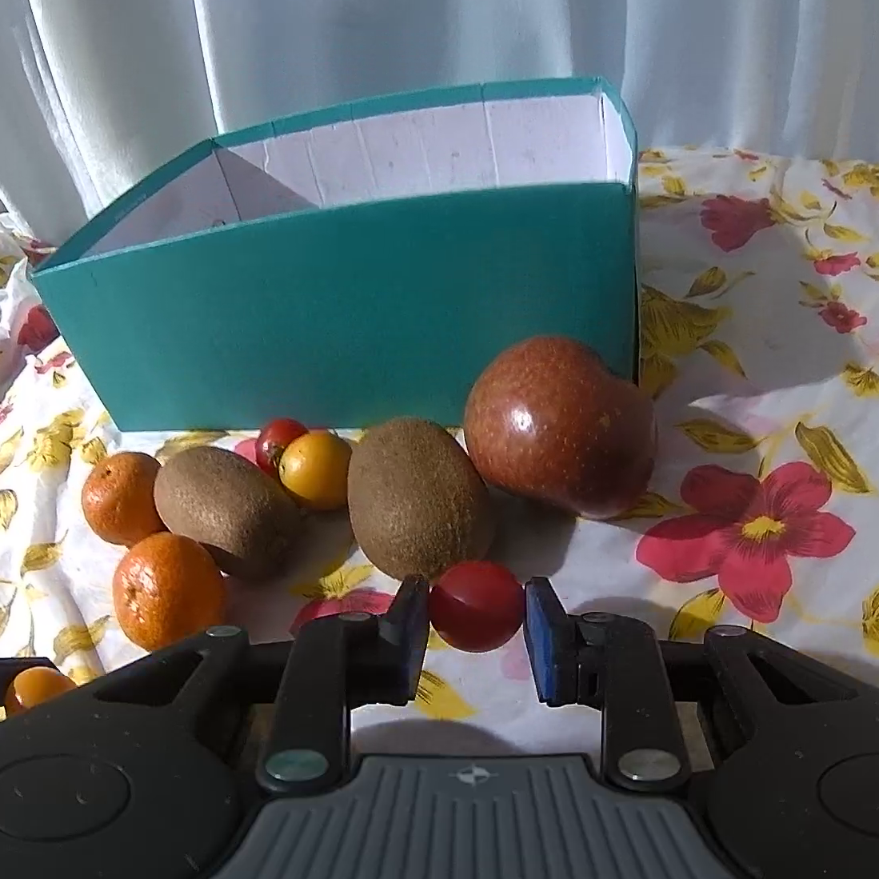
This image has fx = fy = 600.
- Based on this photo, what's the distance between the teal box seen at column 338, row 267 and the floral cloth seen at column 872, row 361?
- approx. 10 in
- From this vantage point, how far off is the floral cloth seen at column 872, row 361?
- approx. 10 in
- If you measured from the camera, would the dark red apple seen at column 556, row 429 or the teal box seen at column 338, row 267 be closer?
- the dark red apple
- How far into the scene is the yellow tomato seen at column 312, row 465, counting from the camera?
- approx. 9 in
